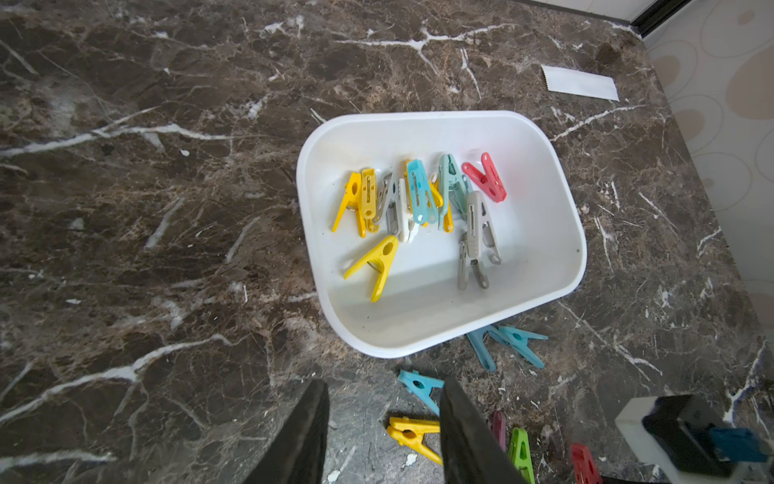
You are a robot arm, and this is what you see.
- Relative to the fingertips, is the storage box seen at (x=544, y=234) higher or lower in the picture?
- higher
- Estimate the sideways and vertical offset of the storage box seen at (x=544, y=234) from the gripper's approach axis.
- right 167 mm / down 32 mm
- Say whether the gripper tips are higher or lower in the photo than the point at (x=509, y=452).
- higher
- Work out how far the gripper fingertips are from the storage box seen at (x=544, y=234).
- 255 mm
